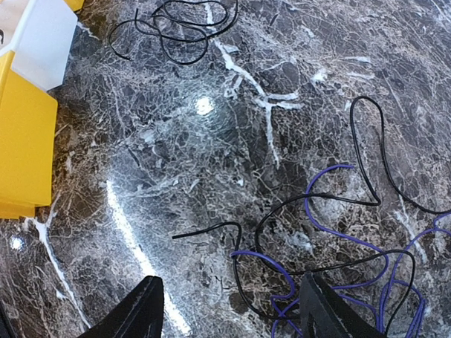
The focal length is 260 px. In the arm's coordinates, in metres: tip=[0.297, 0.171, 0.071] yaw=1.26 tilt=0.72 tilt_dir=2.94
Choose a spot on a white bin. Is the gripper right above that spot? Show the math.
White bin: at (39, 22)
Where the gripper would land: (241, 267)
Error right in the image ≈ -0.180 m
Error up in the image ≈ 0.193 m
Image right, in the arm's axes = (cos(yaw), sin(yaw)) = (cos(1.26), sin(1.26)) = (0.306, 0.952)
Image up, in the arm's axes = (-sin(yaw), cos(yaw)) = (-0.952, 0.306)
Move = error right × image right + error up × image up = -0.180 × (0.306, 0.952) + 0.193 × (-0.952, 0.306) = (-0.239, -0.112) m
Goal = tip + move = (0.297, 0.171) + (-0.239, -0.112) = (0.058, 0.059) m
Distance to move = √((-0.239)² + (-0.112)²) = 0.264 m
Lined up (within 0.02 m)? 0.264 ≥ 0.02, so no
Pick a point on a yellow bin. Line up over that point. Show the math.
Yellow bin: at (28, 109)
Where the gripper would land: (241, 267)
Error right in the image ≈ -0.171 m
Error up in the image ≈ 0.110 m
Image right, in the arm's axes = (cos(yaw), sin(yaw)) = (cos(1.26), sin(1.26)) = (0.306, 0.952)
Image up, in the arm's axes = (-sin(yaw), cos(yaw)) = (-0.952, 0.306)
Move = error right × image right + error up × image up = -0.171 × (0.306, 0.952) + 0.110 × (-0.952, 0.306) = (-0.157, -0.129) m
Goal = tip + move = (0.297, 0.171) + (-0.157, -0.129) = (0.140, 0.042) m
Distance to move = √((-0.157)² + (-0.129)²) = 0.203 m
Already lined up (within 0.02 m)? 0.203 ≥ 0.02, so no
